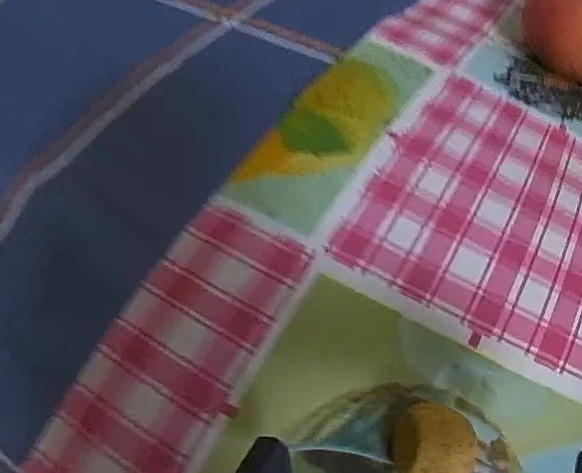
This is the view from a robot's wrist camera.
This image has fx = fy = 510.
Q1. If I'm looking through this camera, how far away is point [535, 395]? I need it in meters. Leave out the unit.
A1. 0.145

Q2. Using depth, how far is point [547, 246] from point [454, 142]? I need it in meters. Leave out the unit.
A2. 0.059

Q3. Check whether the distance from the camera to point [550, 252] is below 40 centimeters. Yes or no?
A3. Yes.

